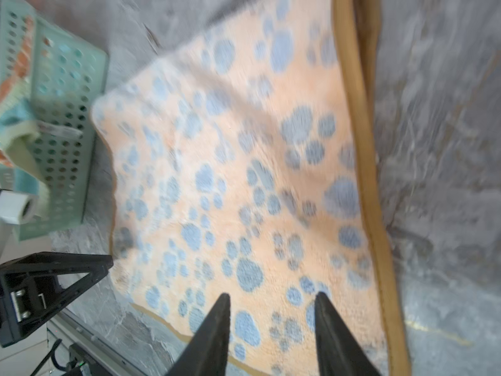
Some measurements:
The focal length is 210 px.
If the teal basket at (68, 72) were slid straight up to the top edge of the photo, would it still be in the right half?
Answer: no
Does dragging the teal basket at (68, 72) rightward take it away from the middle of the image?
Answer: no
